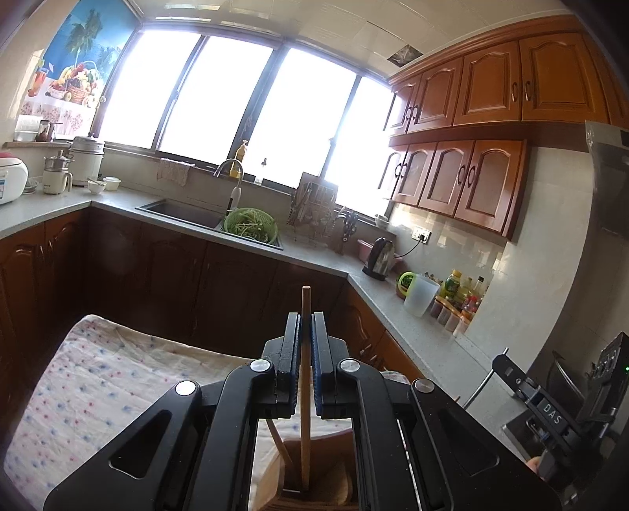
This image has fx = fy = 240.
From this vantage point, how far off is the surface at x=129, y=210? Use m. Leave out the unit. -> 0.942
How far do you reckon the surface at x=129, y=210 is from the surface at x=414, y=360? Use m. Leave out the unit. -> 1.329
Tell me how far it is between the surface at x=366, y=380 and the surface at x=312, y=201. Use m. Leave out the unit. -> 1.459
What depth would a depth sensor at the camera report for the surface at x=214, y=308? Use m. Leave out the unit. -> 1.178
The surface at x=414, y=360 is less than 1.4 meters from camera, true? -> Yes
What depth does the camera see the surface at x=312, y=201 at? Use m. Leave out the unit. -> 1.474
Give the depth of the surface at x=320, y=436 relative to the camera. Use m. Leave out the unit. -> 0.198
